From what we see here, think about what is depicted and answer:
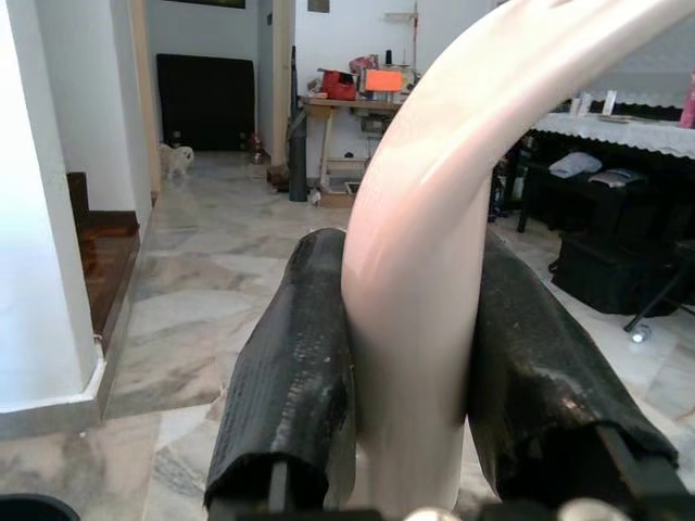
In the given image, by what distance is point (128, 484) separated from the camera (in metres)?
0.911

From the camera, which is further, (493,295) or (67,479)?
(67,479)

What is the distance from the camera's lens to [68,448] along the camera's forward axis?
0.980 metres

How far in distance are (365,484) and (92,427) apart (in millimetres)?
1214

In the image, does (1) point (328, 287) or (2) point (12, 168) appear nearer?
(1) point (328, 287)

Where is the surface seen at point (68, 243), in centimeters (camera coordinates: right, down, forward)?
(-62.0, -1.9, 94.4)

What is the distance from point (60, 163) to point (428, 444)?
1079mm

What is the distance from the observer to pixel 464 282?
63 mm

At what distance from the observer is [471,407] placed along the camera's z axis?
6.9 centimetres

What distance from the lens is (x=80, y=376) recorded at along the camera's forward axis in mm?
1001

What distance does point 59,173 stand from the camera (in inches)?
35.75

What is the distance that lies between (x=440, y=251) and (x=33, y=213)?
1.038 m

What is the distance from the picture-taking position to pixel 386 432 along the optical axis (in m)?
0.068

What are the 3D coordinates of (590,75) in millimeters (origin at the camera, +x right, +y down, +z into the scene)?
(38, -28, 69)

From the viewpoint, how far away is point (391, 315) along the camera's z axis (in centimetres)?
6.4

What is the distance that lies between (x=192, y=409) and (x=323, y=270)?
1.207 meters

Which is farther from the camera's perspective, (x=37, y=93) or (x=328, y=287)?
(x=37, y=93)

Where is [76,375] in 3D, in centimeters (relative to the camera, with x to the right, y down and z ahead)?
(-63.5, 28.5, 99.2)

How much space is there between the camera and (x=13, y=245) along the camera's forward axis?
34.24 inches

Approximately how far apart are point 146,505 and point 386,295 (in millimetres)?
1047
